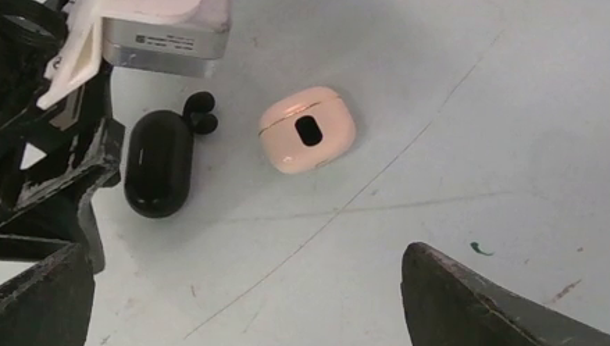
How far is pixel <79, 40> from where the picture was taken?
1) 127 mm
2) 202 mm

2)

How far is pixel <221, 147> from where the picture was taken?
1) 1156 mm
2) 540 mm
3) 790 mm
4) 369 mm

4)

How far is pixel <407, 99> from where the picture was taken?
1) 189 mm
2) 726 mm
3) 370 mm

3)

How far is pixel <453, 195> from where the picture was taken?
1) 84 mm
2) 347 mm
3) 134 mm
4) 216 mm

2)

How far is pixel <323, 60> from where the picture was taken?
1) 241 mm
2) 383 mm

2)

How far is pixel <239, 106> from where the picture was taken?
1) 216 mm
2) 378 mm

2)

